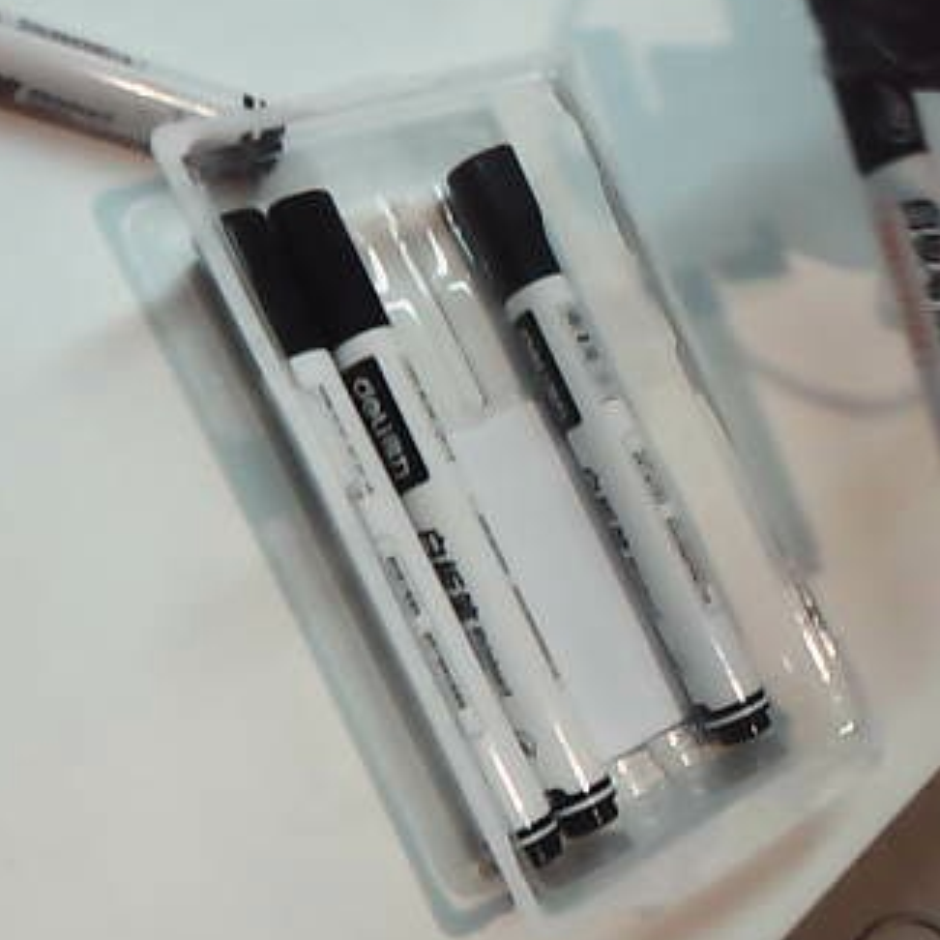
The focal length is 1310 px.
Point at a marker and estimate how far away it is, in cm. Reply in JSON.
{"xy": [488, 192], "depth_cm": 28.7}
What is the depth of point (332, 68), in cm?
29.4
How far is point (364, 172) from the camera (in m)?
0.29
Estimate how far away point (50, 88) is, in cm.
25.1
